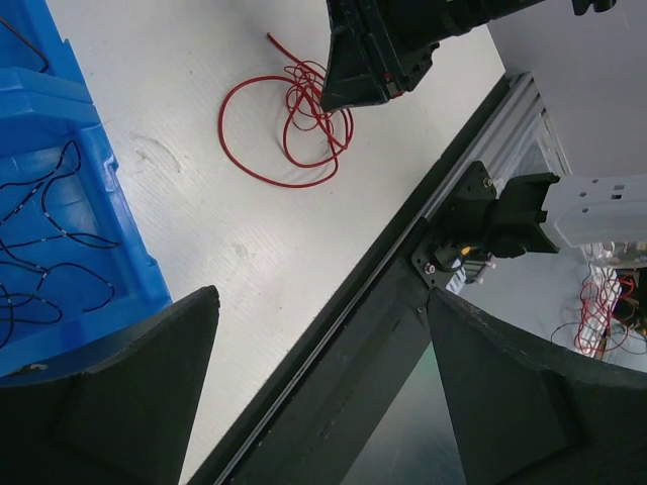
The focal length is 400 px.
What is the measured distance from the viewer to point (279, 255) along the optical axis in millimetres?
403

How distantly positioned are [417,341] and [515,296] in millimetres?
240

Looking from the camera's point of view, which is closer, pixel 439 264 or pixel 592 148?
pixel 439 264

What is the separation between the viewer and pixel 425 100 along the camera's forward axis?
1.670 feet

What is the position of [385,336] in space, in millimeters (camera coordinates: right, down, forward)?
(73, 108, 487)

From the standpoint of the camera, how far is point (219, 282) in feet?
1.209

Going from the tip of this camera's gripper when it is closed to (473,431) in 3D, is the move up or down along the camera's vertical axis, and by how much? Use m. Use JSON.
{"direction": "down", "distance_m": 0.031}

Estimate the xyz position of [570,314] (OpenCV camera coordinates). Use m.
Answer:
(0.479, 0.129, 0.769)

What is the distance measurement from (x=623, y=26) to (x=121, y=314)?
2.259 feet

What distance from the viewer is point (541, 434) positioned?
0.230ft

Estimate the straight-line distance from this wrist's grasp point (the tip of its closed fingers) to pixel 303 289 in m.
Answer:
0.275

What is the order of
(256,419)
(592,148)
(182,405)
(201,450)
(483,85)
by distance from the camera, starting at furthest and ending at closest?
(592,148), (483,85), (256,419), (201,450), (182,405)

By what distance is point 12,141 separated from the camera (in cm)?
23.8

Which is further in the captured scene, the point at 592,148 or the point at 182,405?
the point at 592,148

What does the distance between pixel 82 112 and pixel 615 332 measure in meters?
1.049

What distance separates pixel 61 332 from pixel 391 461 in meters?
0.418

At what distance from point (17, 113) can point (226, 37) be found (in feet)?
0.715

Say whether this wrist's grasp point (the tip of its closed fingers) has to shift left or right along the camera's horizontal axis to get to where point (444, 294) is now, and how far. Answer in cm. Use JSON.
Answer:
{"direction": "right", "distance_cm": 4.1}

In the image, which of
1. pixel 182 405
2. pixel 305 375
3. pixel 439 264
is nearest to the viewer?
pixel 182 405

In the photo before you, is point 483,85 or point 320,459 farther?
point 483,85

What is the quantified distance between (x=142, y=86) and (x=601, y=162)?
0.729 m

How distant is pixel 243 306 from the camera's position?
1.258 feet

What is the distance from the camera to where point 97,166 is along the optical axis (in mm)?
259

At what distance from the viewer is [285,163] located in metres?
0.400

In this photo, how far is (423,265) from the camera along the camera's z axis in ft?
1.679

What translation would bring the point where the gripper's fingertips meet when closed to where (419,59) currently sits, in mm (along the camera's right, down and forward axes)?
(69, -154, 135)

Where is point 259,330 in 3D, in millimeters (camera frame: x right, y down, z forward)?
(-67, 82, 395)
